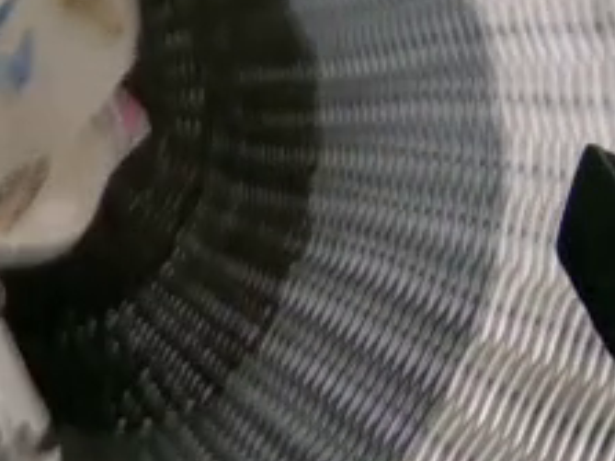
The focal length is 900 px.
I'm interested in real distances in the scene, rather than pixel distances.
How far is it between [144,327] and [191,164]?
12.5 cm

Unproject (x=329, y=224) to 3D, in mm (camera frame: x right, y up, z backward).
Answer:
(12, 4, -585)

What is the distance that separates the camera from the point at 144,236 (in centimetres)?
66.0

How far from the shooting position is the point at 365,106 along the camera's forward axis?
1.774ft

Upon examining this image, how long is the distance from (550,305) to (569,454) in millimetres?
70

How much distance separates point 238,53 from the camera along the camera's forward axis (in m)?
0.603

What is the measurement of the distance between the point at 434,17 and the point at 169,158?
0.254 meters

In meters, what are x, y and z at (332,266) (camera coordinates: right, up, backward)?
(0.013, -0.023, -0.580)

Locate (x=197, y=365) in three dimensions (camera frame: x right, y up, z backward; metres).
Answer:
(-0.079, -0.095, -0.627)

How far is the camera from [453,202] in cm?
50.3

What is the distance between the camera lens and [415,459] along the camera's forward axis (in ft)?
1.606

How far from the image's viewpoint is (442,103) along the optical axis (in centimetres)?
49.4

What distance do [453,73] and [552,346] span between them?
0.145m

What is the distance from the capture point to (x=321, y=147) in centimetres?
58.1

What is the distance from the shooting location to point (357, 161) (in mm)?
556

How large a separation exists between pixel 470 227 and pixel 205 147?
0.229 metres

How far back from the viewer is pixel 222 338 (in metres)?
0.629

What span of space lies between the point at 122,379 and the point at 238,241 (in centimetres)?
13.0
